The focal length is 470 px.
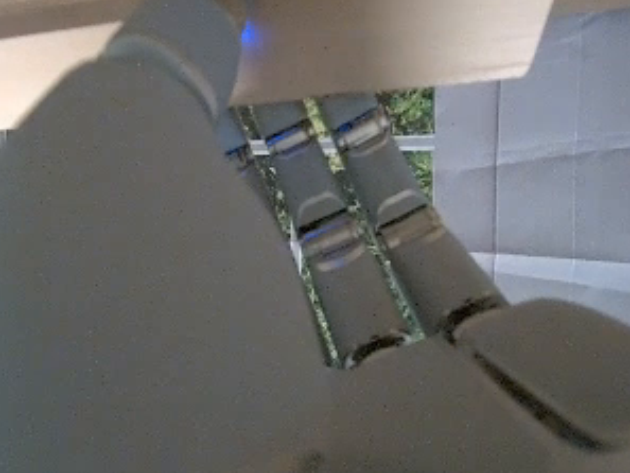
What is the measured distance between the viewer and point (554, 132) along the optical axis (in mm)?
430

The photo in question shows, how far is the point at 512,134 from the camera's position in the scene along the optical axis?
432mm

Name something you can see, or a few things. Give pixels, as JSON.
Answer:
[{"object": "strip", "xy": [60, 62]}]

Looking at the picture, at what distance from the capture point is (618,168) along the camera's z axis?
0.427m

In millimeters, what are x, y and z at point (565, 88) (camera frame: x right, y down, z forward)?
(191, -107, 428)

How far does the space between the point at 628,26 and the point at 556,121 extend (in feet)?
0.256

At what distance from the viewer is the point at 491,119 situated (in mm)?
433

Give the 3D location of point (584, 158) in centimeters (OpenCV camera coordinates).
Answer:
(20.5, -5.6, 42.9)

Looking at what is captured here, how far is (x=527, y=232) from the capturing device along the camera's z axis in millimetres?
434

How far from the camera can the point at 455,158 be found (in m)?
0.437

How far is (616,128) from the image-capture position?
0.427 metres

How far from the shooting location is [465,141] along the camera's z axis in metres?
0.435
